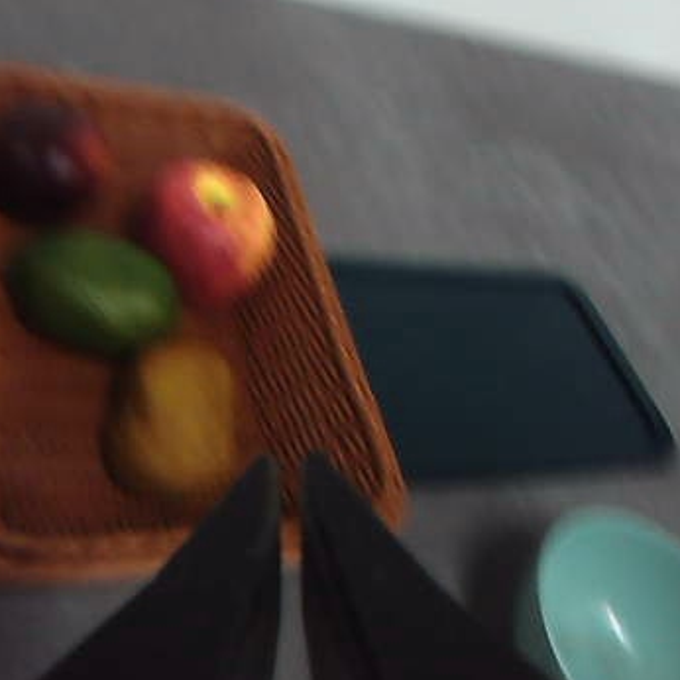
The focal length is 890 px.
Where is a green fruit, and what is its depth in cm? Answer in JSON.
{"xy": [87, 289], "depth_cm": 40.4}
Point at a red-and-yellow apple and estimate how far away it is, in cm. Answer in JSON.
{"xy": [209, 217], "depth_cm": 44.3}
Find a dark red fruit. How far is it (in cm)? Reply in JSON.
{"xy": [44, 156], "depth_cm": 44.7}
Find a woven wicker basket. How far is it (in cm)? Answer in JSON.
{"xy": [22, 502], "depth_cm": 37.3}
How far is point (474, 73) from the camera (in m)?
0.854
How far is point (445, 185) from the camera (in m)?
0.696
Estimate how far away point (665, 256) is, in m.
0.755
